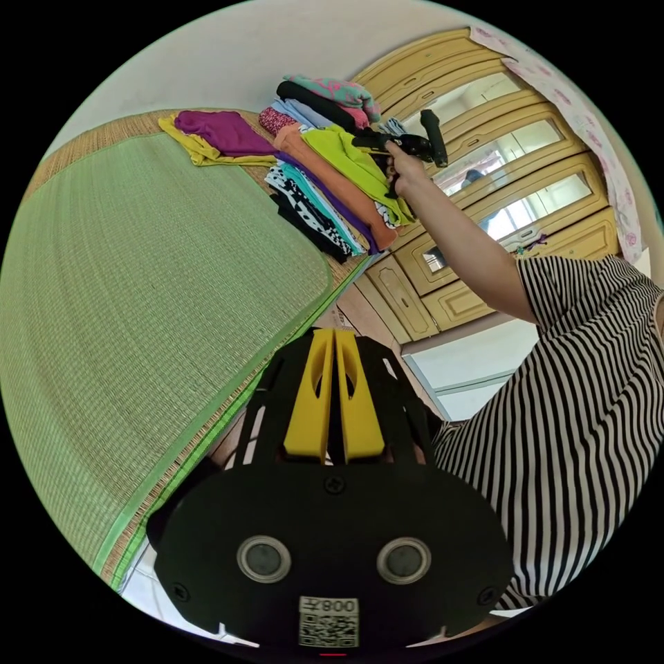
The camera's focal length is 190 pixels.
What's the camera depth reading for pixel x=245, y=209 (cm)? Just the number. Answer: 33.6
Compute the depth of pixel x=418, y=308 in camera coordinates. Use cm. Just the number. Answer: 136.8
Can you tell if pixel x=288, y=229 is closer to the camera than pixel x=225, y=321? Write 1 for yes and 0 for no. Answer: 0
